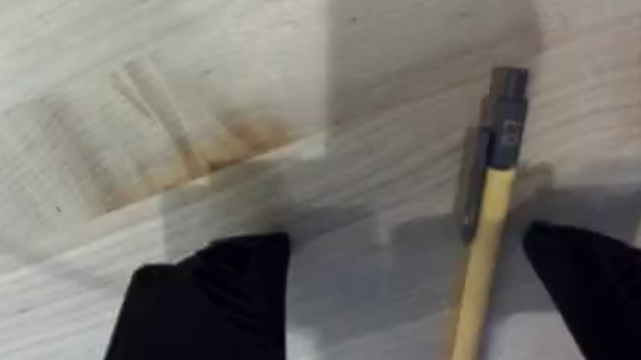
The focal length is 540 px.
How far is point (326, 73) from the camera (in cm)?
17.9
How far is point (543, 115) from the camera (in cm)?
18.8
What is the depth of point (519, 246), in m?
0.21
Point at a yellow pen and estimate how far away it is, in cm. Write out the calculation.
Position in the image: (490, 165)
Endpoints: (459, 224), (501, 232)
Size in pixels = sqrt((501 - 459)^2 + (232 - 224)^2) = 43 px
Real size: about 1.5 cm
Depth = focal length * real size / size in pixels = 540 * 1.5 / 43 = 18.8 cm
